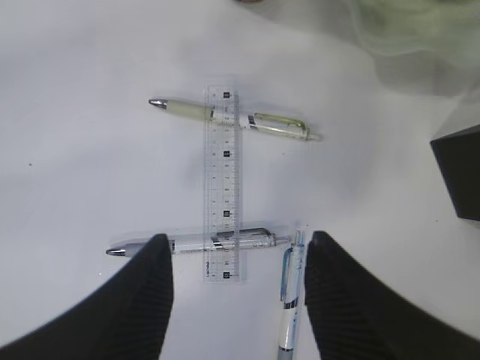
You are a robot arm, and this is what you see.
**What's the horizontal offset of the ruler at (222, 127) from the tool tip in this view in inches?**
0.4 to the left

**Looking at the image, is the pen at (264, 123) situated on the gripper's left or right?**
right

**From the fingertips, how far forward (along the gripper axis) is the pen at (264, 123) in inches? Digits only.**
7.9

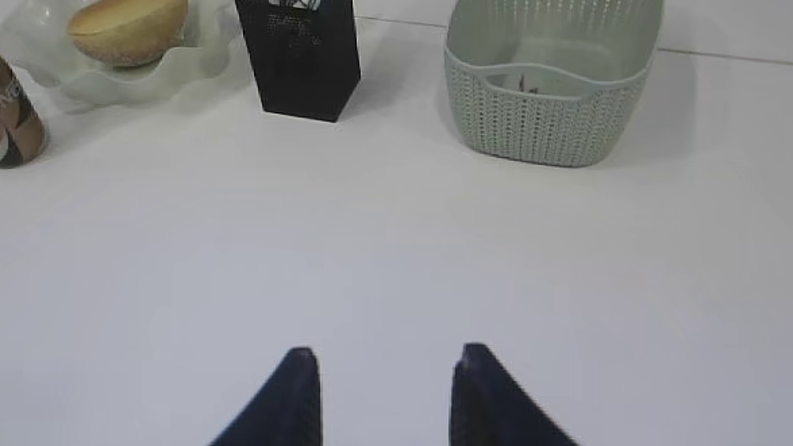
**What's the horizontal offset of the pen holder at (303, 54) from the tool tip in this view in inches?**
2.2 to the left

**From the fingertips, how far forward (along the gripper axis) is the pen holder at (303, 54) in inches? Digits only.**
17.5

